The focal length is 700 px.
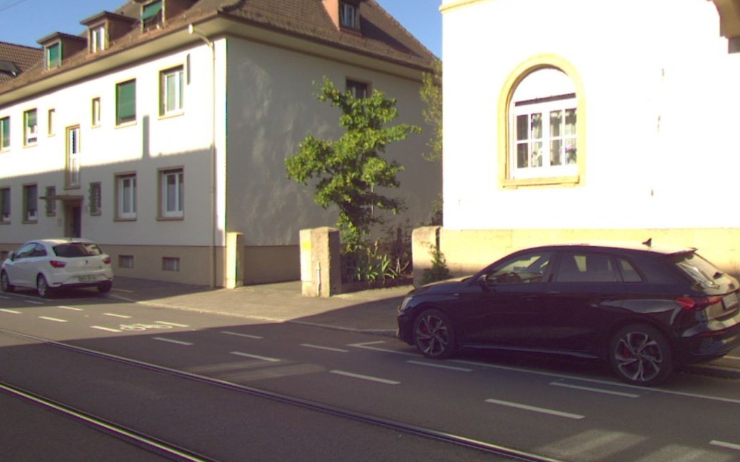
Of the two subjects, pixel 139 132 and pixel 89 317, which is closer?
pixel 89 317

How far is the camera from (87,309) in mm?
16362

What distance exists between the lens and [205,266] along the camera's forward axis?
1932 cm

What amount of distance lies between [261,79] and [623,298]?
47.4ft

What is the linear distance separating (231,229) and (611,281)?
488 inches

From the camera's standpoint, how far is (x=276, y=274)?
19.9m

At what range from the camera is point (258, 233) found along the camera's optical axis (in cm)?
1944

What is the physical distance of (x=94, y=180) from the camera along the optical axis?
23.9 m

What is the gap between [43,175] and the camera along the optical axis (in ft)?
88.2

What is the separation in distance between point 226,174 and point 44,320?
632cm

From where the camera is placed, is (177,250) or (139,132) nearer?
(177,250)

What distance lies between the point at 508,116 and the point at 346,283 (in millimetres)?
5835

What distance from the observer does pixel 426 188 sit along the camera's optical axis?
24728mm

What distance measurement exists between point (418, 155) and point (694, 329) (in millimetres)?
18064

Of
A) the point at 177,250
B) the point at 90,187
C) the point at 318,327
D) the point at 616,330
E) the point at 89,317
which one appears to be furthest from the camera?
the point at 90,187

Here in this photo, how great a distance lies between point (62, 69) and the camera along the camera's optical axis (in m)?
27.8

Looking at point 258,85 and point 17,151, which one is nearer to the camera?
point 258,85

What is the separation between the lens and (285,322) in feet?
44.3

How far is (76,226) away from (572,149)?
1945 centimetres

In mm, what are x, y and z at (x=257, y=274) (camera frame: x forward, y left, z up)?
(19506, 3072, -1162)

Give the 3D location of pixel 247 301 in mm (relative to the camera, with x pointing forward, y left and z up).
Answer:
(16671, 2869, -1621)

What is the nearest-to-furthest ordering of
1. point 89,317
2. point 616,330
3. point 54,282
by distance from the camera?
point 616,330 → point 89,317 → point 54,282

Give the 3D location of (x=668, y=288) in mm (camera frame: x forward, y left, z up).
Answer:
(6813, -2959, -558)
